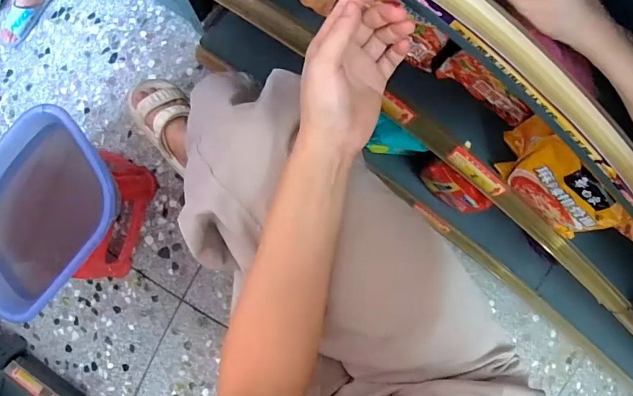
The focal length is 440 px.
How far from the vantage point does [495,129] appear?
0.58m

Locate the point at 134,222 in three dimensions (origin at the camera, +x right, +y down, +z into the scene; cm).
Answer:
(-41.2, 3.8, 93.6)

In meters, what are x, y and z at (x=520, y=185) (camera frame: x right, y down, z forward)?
(0.273, -0.025, 0.554)

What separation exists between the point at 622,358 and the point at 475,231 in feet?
1.96

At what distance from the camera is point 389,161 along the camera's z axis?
0.84 metres

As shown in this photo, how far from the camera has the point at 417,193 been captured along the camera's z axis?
857 mm

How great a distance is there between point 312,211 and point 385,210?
81 millimetres

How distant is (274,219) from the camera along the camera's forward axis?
34.4cm

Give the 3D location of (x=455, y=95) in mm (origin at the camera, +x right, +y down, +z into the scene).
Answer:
(186, -147, 583)

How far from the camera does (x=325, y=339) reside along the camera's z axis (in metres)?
0.39

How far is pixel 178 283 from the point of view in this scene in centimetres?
99.7

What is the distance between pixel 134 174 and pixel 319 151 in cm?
74.8

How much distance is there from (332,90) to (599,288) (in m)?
0.57

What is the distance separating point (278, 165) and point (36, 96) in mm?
1011

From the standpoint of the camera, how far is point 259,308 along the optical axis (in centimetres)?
33.2

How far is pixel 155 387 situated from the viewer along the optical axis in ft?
3.26

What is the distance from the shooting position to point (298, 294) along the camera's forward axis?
342 mm
